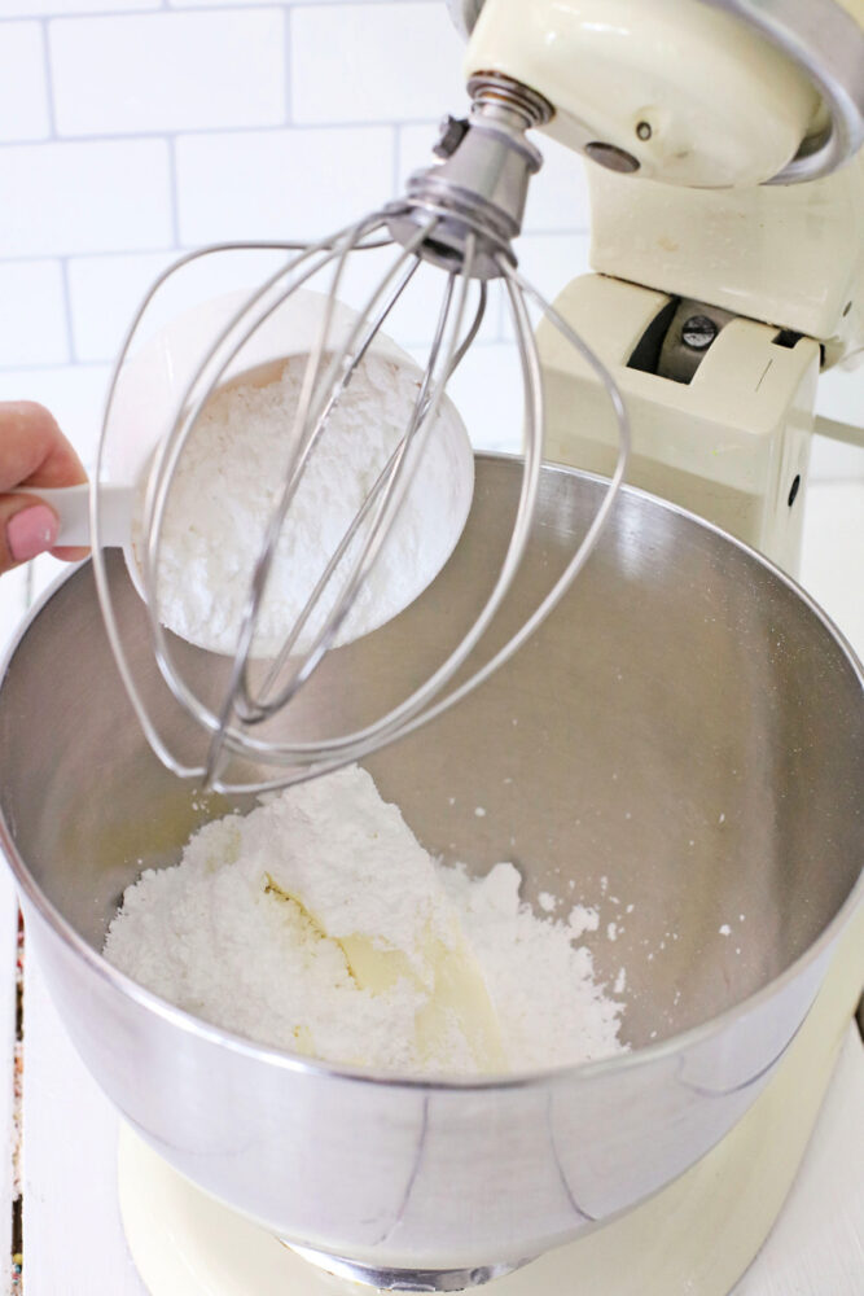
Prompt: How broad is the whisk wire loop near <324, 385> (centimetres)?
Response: 10.8 centimetres.

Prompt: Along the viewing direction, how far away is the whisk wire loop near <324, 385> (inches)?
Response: 16.8 inches.

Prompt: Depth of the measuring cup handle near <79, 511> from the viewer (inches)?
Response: 19.2 inches.

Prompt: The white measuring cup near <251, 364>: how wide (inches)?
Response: 3.3 inches.

